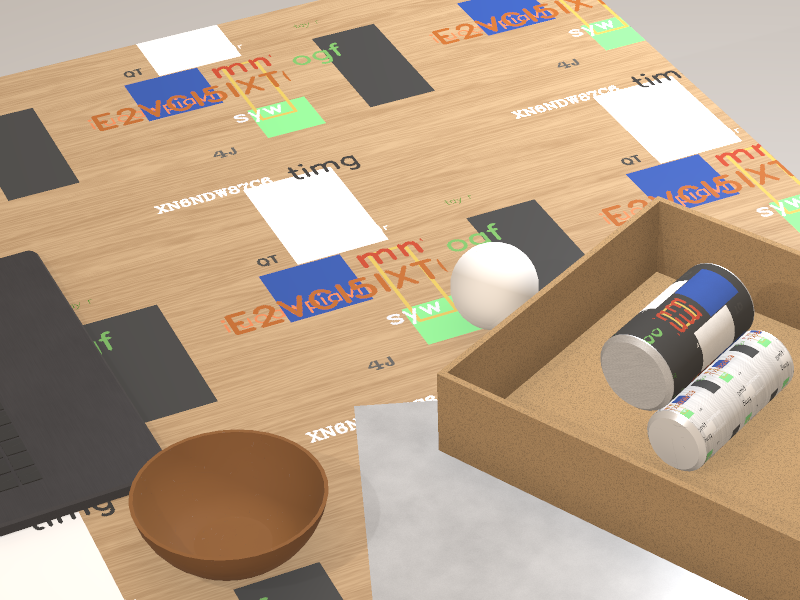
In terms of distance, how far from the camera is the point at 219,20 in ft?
12.56

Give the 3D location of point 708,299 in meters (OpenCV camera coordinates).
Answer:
(0.235, 0.000, 1.796)

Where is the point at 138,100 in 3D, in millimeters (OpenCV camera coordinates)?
(-251, -191, 2260)

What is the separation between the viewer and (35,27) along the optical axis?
382.8cm

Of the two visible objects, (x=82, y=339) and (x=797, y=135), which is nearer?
(x=82, y=339)

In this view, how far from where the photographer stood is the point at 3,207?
2.12m

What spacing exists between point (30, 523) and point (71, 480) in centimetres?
4.9

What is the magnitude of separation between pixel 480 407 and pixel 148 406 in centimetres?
28.4

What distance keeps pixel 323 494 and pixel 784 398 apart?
0.39 m

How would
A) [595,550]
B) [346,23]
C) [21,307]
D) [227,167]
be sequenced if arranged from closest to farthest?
[595,550], [21,307], [227,167], [346,23]

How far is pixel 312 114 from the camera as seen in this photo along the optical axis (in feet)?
7.32

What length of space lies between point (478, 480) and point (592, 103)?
559 millimetres

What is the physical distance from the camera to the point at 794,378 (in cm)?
187.7

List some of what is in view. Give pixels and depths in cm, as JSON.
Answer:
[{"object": "bowl", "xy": [229, 503], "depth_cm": 176.9}, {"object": "ball", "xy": [492, 283], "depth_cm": 189.8}]

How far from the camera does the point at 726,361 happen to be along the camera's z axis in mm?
1812

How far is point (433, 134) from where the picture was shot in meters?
2.19

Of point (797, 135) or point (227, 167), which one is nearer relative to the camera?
point (227, 167)

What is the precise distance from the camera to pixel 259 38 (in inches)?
92.52
